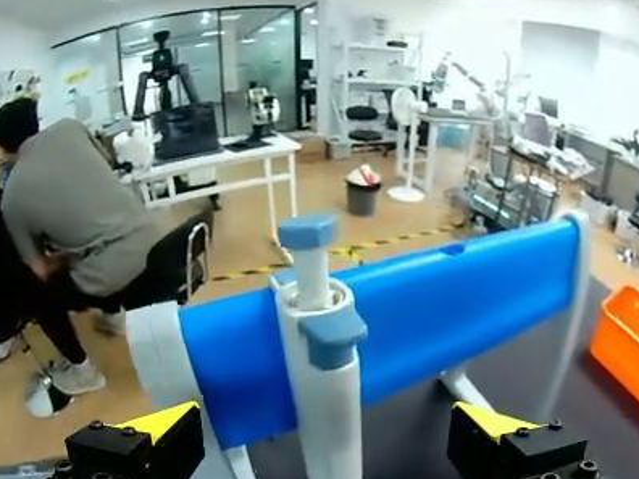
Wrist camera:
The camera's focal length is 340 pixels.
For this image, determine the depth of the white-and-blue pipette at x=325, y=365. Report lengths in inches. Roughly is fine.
4
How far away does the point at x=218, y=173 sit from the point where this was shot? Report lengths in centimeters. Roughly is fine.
362
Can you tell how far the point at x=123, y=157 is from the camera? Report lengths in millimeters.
1372
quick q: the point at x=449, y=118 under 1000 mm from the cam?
No
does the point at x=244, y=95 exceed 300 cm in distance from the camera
Yes
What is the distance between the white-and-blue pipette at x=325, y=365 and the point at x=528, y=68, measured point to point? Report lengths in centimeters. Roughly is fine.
647
